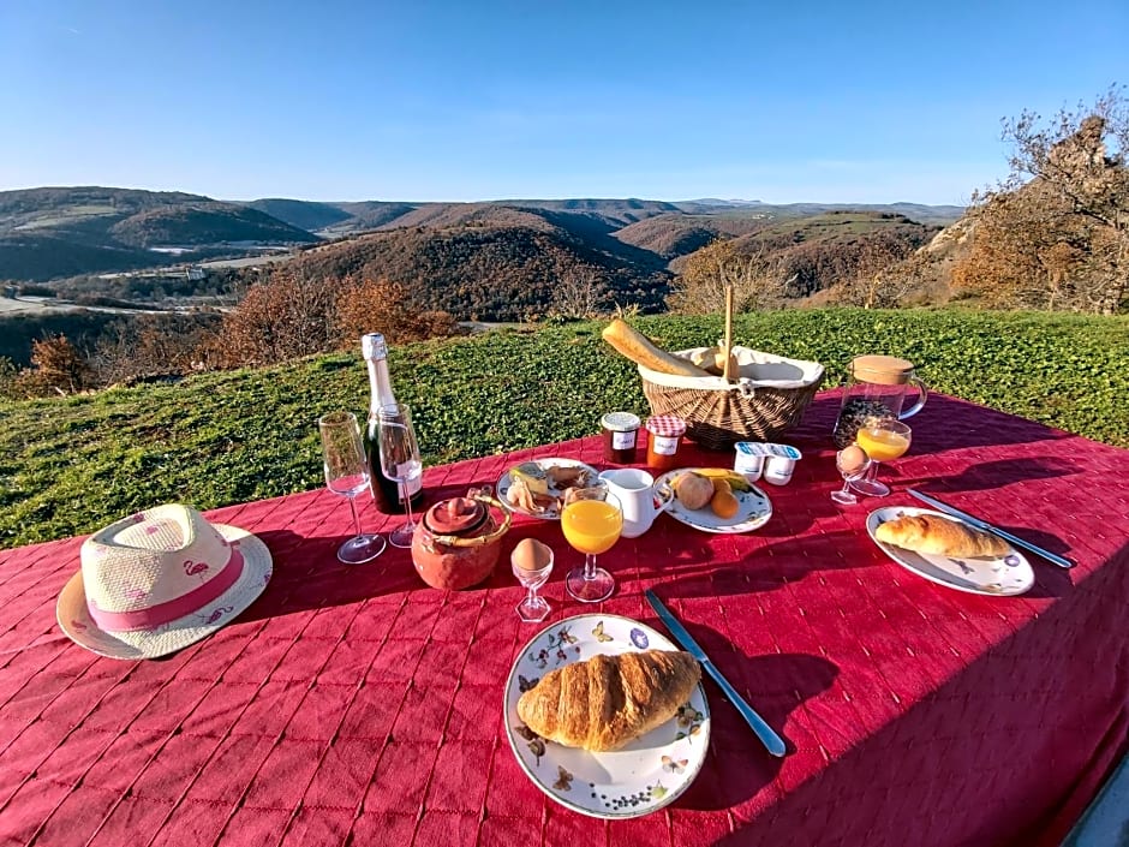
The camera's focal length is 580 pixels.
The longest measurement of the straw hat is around 25 centimeters.
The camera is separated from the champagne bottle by 87 centimeters.
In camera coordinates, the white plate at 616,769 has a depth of 53 centimeters.
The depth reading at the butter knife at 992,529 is 83 centimeters.
